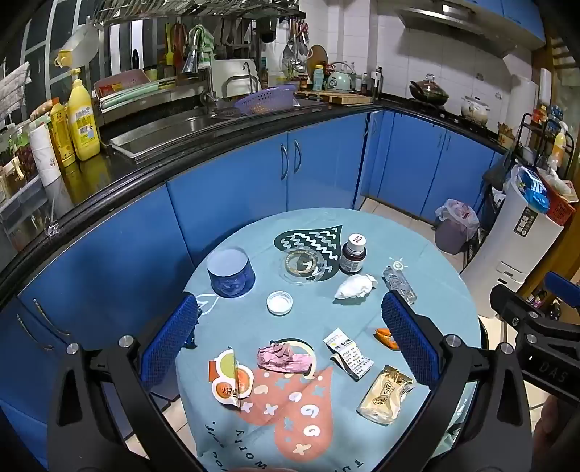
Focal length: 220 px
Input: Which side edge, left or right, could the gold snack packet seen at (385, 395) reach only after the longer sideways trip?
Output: left
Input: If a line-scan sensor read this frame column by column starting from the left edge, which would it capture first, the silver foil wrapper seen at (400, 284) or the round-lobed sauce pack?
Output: the round-lobed sauce pack
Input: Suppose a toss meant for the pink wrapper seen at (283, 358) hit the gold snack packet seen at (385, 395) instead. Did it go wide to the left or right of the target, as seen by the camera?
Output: right
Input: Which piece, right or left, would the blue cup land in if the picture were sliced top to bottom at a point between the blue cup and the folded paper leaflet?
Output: left
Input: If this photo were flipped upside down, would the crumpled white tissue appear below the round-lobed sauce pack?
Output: yes
